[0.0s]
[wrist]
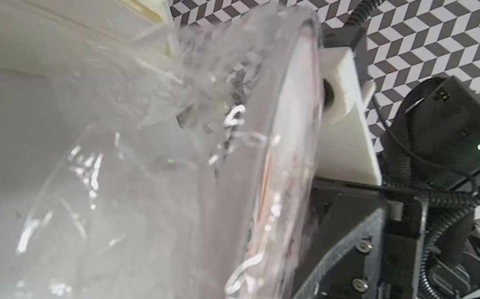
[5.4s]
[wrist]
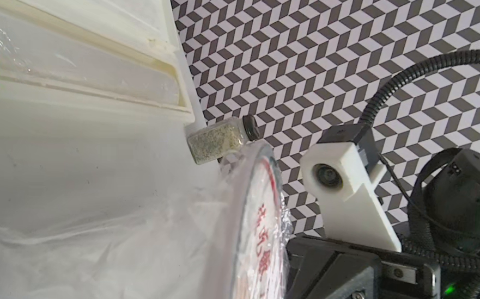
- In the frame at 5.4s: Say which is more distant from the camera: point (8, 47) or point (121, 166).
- Point (121, 166)
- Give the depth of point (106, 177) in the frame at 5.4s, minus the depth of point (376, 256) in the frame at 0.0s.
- 7.8 inches
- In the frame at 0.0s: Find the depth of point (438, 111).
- 10.7 inches
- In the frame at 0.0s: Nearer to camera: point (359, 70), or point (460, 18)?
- Point (359, 70)
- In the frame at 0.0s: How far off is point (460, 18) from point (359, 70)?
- 24.4 inches
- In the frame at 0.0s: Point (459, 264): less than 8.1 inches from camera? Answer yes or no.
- No
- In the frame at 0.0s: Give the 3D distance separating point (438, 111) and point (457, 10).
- 21.3 inches
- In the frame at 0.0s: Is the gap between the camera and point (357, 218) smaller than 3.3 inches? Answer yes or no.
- No
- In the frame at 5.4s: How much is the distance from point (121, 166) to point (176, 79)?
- 4.9 inches
